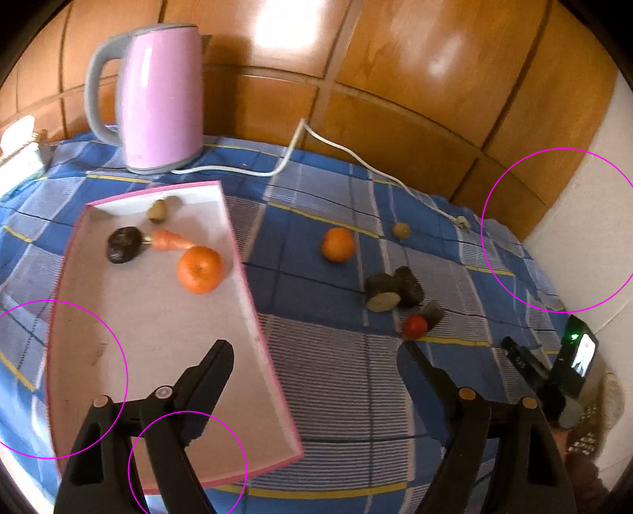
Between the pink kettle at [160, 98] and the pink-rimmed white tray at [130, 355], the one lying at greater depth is the pink kettle.
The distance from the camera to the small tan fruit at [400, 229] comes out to 345 millimeters.
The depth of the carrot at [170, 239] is 213 millimeters.
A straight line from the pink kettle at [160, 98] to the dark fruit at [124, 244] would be 216 millimeters long.
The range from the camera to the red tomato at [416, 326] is 233 millimeters.
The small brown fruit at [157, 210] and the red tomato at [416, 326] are 312 millimeters apart.
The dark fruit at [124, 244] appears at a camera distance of 184 millimeters.
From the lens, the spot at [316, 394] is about 180 millimeters away.
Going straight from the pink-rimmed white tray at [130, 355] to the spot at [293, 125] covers 476 millimeters.
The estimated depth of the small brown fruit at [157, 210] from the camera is 228 millimeters.
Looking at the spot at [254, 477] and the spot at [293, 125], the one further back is the spot at [293, 125].
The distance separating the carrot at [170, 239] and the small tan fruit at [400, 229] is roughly 306 millimeters.
